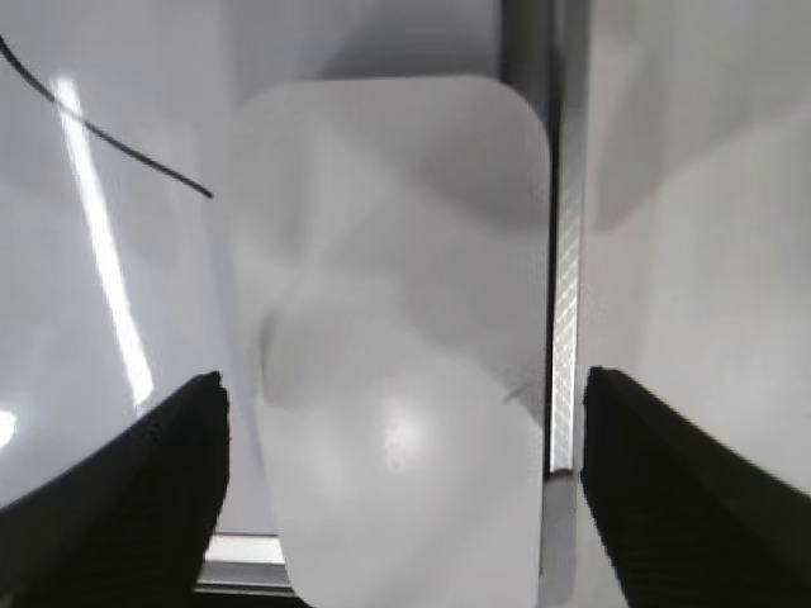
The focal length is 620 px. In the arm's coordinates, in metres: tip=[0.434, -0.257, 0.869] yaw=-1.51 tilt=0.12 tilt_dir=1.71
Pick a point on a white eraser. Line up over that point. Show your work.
White eraser: at (392, 278)
Spot straight below the gripper: (405, 393)
Error right in the image ≈ -0.004 m
Error up in the image ≈ 0.024 m
Image right, in the arm's axes = (cos(yaw), sin(yaw)) = (cos(-1.51), sin(-1.51)) = (0.061, -0.998)
Image up, in the arm's axes = (-sin(yaw), cos(yaw)) = (0.998, 0.061)
Move = error right × image right + error up × image up = -0.004 × (0.061, -0.998) + 0.024 × (0.998, 0.061) = (0.024, 0.005) m
New position = tip + move = (0.434, -0.257) + (0.024, 0.005) = (0.458, -0.252) m
Distance to move = √(0.024² + 0.005²) = 0.025 m
Already lined up (within 0.02 m)? 0.025 ≥ 0.02, so no
